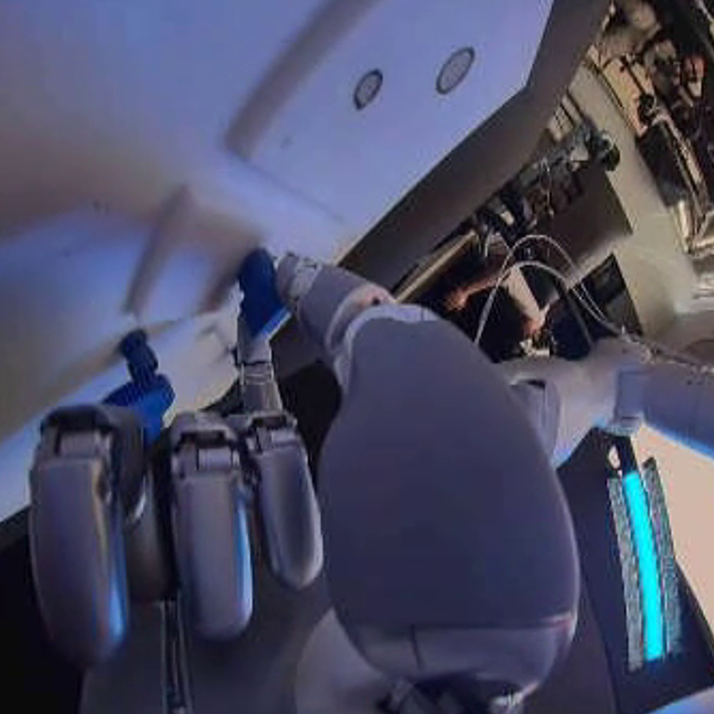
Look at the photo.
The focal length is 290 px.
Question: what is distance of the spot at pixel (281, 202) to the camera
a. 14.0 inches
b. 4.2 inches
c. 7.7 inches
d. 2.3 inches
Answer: b. 4.2 inches

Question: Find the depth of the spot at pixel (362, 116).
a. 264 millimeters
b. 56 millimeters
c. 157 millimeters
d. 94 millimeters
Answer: d. 94 millimeters

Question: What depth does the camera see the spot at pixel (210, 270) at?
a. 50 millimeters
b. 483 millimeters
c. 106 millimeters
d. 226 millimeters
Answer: c. 106 millimeters

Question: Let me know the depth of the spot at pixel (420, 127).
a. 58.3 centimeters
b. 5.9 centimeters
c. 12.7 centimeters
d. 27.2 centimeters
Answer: c. 12.7 centimeters

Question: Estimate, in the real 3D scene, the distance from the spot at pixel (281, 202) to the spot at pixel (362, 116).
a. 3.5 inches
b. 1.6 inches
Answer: b. 1.6 inches

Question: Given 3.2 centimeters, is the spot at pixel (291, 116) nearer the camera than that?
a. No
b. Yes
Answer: a. No

